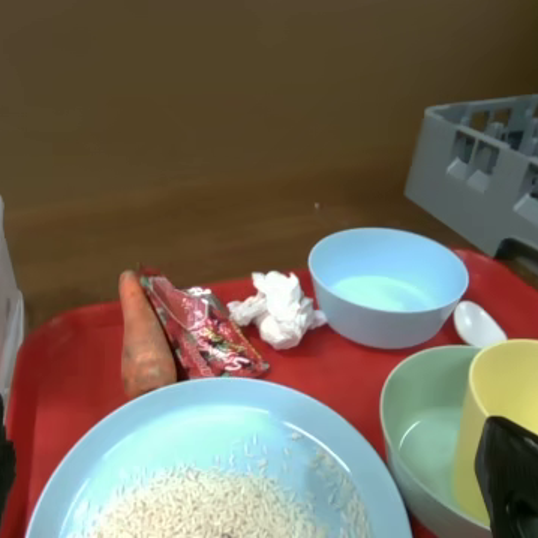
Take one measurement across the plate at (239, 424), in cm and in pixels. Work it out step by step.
Real size ≈ 17.4 cm
Edge pixels: (65, 457), (379, 457)
Apparent size = 379 - 65 = 314 px
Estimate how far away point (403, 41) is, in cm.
65.0
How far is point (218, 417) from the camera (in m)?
0.31
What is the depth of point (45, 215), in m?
0.57
